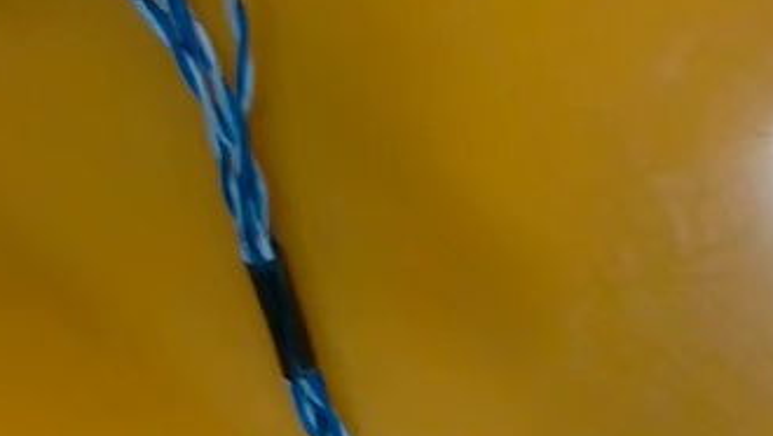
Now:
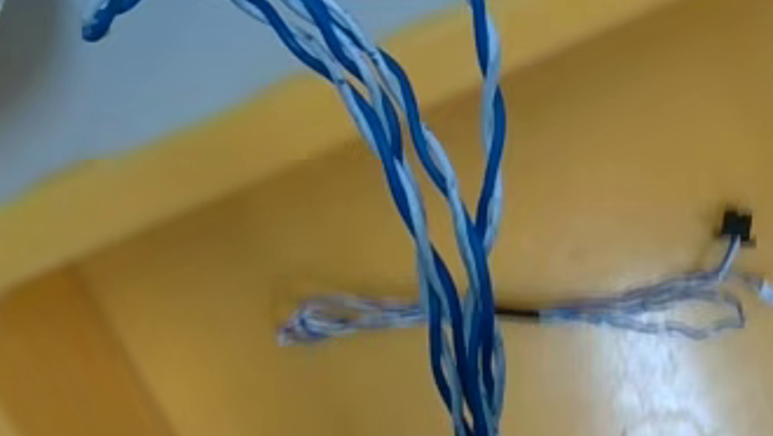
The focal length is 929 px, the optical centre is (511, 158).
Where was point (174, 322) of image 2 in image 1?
out of view
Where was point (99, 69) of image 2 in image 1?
out of view
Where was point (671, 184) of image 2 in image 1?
out of view
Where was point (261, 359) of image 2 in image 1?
out of view
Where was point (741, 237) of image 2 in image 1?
out of view
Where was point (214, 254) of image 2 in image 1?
out of view
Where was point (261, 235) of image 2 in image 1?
out of view
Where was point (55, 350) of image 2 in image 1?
out of view
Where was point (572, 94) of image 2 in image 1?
out of view
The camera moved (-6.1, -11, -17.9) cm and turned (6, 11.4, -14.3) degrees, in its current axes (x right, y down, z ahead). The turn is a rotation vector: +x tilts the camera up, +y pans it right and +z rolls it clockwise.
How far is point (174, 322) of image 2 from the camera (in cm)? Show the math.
Same point in image 1: out of view, so can't triangulate
Estimated depth ≈ 26.7 cm
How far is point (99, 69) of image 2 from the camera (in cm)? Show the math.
Same point in image 1: out of view, so can't triangulate
Estimated depth ≈ 24.9 cm
